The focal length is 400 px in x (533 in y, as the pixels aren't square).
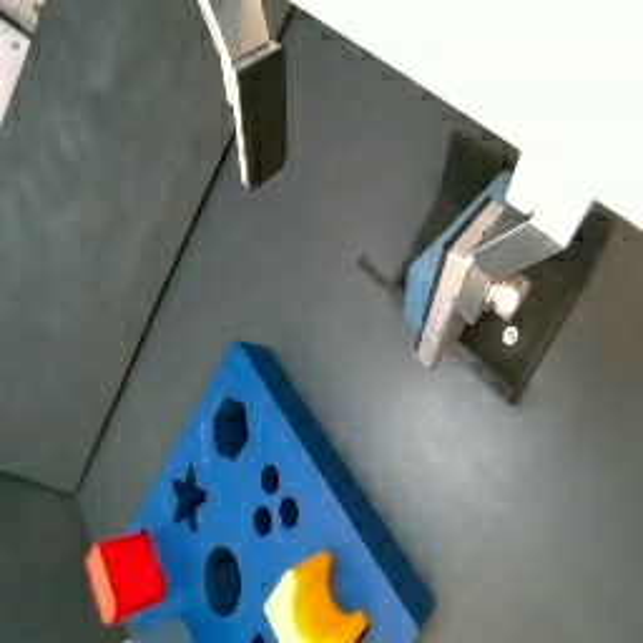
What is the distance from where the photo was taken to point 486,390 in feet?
0.98

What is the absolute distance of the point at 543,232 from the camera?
0.09 m

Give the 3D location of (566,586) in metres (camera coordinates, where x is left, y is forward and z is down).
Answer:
(-0.169, 0.260, 0.131)

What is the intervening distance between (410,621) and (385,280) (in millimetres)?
175

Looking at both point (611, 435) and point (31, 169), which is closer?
point (611, 435)

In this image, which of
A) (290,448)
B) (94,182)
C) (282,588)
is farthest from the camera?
(94,182)

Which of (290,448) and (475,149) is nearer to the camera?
(475,149)

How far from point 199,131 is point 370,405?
308 millimetres

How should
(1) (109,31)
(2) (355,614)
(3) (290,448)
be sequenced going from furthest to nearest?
(1) (109,31) → (3) (290,448) → (2) (355,614)

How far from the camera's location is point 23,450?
49.8cm

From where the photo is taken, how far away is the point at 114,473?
50.1cm

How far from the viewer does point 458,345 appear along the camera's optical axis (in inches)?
10.18

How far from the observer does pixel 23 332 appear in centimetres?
46.7

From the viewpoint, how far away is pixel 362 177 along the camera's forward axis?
377 mm

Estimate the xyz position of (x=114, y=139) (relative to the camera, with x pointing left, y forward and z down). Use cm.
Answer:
(22.5, 43.9, -15.6)

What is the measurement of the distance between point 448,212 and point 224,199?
0.859ft

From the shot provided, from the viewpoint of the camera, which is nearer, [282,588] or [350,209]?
[282,588]

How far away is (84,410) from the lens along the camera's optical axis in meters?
0.51

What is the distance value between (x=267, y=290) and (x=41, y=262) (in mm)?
273

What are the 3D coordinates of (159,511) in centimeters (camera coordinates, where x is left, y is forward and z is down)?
(15.2, 38.5, 13.8)

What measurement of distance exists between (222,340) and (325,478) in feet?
0.62

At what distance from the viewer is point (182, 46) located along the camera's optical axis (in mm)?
430

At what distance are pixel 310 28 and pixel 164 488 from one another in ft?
1.30
